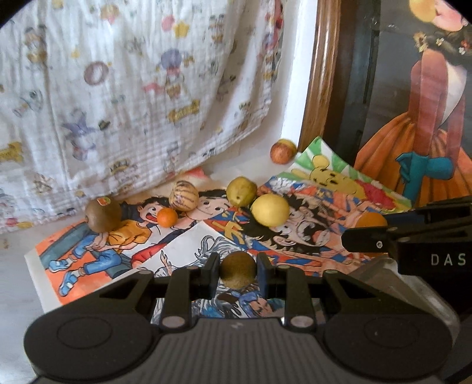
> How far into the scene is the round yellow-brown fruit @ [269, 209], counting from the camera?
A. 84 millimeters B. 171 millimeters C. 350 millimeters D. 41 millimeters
C
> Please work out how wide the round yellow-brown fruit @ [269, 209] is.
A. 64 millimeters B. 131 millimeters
A
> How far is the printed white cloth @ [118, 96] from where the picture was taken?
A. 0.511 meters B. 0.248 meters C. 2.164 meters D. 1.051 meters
B
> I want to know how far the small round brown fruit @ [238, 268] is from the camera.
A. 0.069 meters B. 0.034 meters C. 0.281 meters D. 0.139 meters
D
